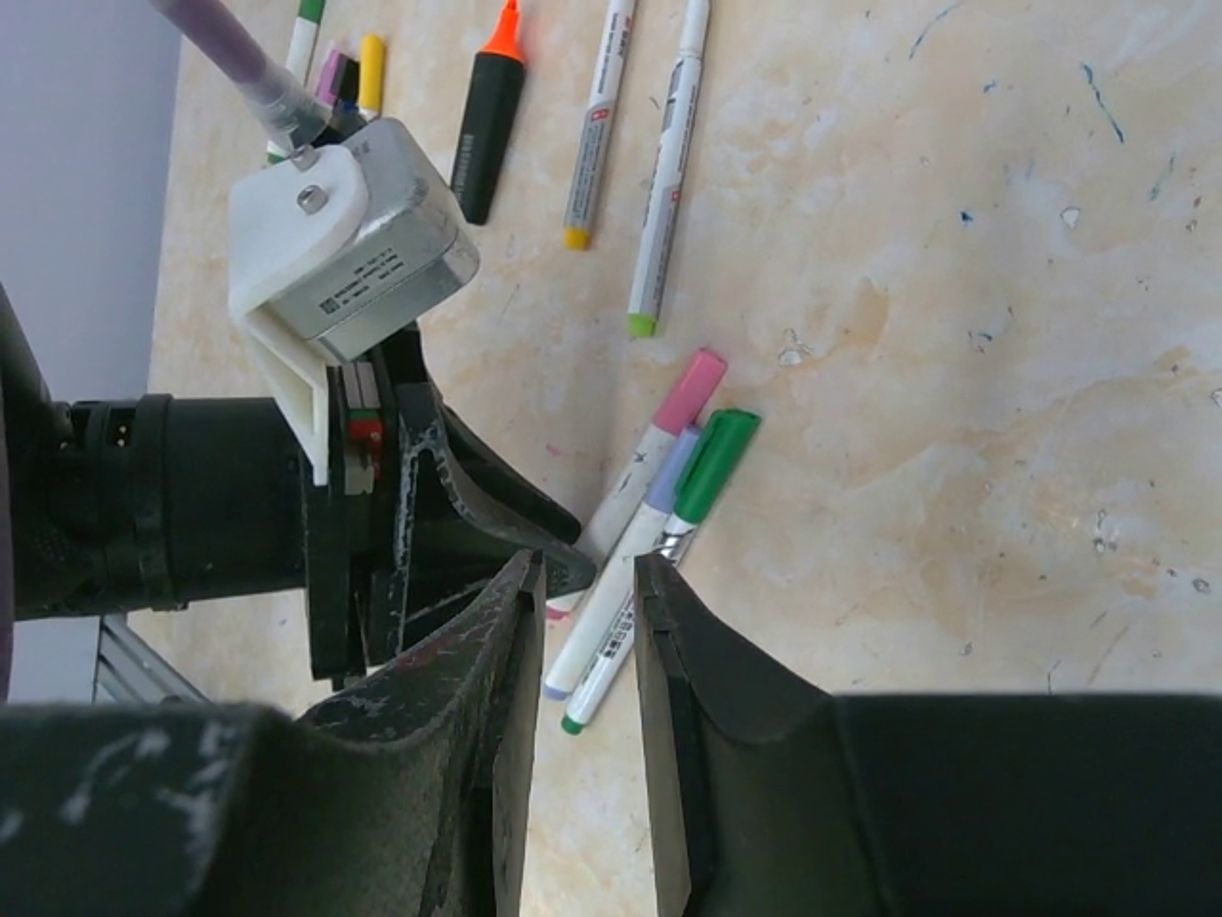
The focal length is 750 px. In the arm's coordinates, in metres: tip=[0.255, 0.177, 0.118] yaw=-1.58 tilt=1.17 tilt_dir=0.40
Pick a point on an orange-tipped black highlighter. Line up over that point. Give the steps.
Orange-tipped black highlighter: pixel (491, 115)
Spot straight below the gripper: (835, 566)
Offset right in the picture ≈ -0.146 m
Offset up in the picture ≈ 0.198 m
Picture right, in the arm's axes = (cos(yaw), sin(yaw)) = (cos(-1.58), sin(-1.58)) = (-0.009, -1.000)
Picture up, in the arm's axes = (-sin(yaw), cos(yaw)) = (1.000, -0.009)
Move = offset right × picture right + offset up × picture up = -0.146 × (-0.009, -1.000) + 0.198 × (1.000, -0.009) = (0.199, 0.144) m
Goal = tip + move = (0.255, 0.177) + (0.199, 0.144) = (0.454, 0.321) m
Length of the move = √(0.199² + 0.144²) = 0.246 m
Lined up to begin with (within 0.02 m)? 0.246 ≥ 0.02, so no
